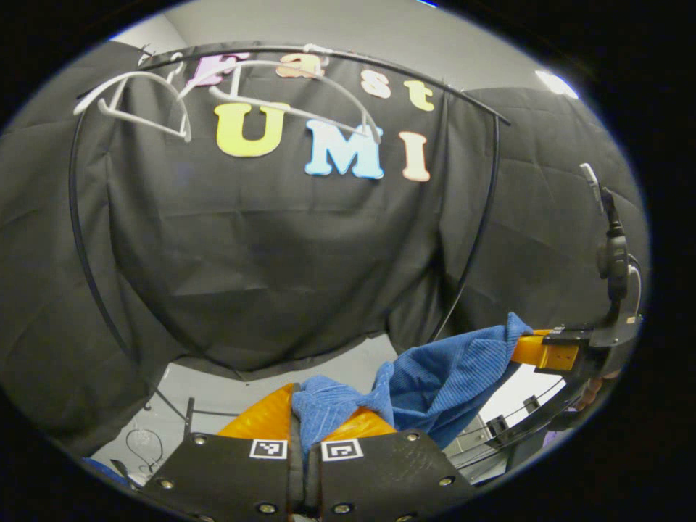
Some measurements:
Point [133, 199] lies at roughly 62.5 cm from the camera.
In camera coordinates, point [252, 98] has a depth of 72.7 cm.
By my estimate, point [231, 415] is 77.2 cm from the camera.
The range from the camera to point [448, 222] is 113.2 cm.
The camera is separated from point [123, 305] by 68.1 cm.
By my estimate, point [265, 346] is 104.7 cm from the camera.
The 3D distance between point [448, 222] and point [252, 98] comes to 117.3 cm.
The distance separating point [133, 199] and point [231, 415] is roughly 123.5 cm.
